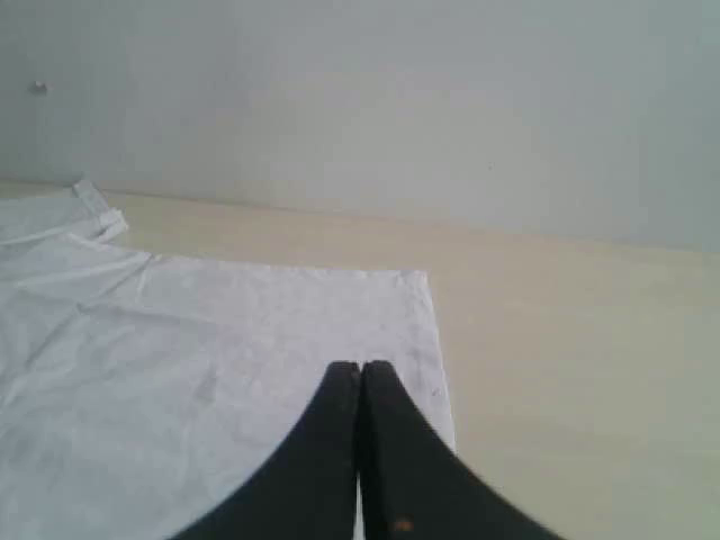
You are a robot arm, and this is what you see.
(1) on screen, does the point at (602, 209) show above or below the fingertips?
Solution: above
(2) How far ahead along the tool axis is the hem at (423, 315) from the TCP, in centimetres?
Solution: 32.4 centimetres
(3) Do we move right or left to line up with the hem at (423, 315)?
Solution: right
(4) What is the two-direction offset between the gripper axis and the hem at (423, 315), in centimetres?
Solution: right 6.0 centimetres, then down 15.0 centimetres
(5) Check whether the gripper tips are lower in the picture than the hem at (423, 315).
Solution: yes
